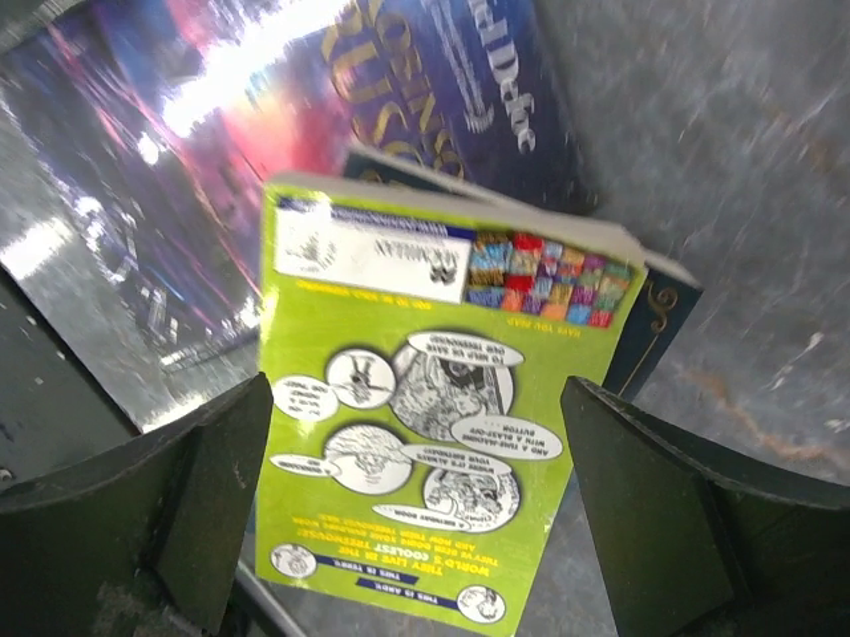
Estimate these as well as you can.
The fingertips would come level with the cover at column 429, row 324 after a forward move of 1.5 inches.
